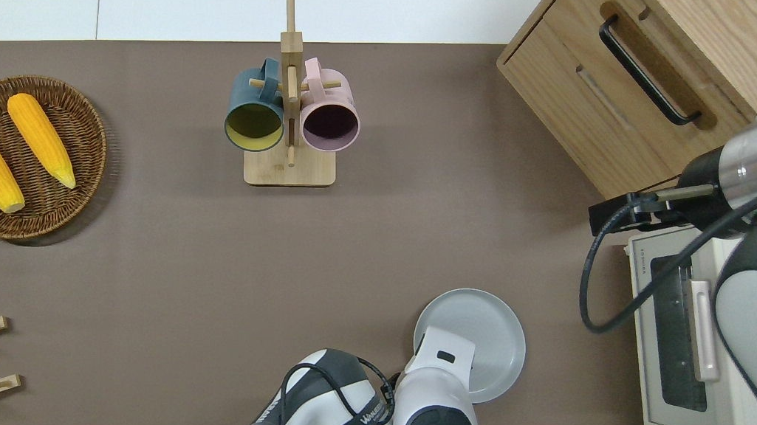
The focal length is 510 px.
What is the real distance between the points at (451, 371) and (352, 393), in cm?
15.0
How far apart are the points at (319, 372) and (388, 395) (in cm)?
25.0
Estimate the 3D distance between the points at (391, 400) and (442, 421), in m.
0.273
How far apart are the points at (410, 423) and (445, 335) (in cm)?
17.4
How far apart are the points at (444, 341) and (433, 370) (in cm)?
4.5
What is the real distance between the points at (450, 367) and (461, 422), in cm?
13.9
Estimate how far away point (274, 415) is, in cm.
50.3
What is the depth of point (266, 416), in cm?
51.1
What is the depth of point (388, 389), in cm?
75.8
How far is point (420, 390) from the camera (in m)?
0.531
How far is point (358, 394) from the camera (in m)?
0.551
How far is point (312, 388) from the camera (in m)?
0.533
